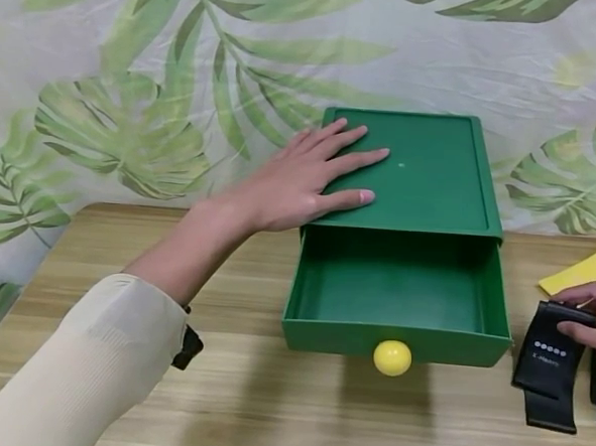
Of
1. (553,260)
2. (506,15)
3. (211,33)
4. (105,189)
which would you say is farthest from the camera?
(105,189)

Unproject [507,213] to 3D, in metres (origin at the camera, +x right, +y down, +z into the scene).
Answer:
(0.304, -0.014, 0.682)

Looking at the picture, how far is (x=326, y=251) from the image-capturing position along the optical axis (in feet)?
1.687

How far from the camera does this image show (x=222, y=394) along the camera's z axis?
57.1 centimetres

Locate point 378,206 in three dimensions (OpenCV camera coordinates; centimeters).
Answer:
(7.7, -1.7, 46.2)

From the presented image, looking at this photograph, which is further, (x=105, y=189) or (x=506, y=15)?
(x=105, y=189)

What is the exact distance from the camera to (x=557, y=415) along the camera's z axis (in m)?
0.524

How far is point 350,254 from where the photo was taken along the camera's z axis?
510 millimetres

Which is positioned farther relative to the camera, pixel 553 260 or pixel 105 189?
pixel 105 189

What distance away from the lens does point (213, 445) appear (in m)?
0.532

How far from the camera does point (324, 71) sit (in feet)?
1.760

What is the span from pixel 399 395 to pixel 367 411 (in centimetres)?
4.1

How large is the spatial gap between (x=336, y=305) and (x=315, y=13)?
1.050ft

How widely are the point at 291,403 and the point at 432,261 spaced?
0.237 m

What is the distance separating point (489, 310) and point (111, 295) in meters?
0.324

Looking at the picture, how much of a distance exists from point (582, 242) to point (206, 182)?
54.3 cm

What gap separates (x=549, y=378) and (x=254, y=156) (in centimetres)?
46.3

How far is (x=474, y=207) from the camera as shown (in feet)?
1.497

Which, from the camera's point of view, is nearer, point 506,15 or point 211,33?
point 506,15

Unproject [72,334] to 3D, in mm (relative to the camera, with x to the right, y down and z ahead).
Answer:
(-147, 81, 348)

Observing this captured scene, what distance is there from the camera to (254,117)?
0.592 meters

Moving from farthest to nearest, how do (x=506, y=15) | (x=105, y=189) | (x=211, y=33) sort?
(x=105, y=189) > (x=211, y=33) > (x=506, y=15)

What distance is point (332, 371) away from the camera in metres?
0.586
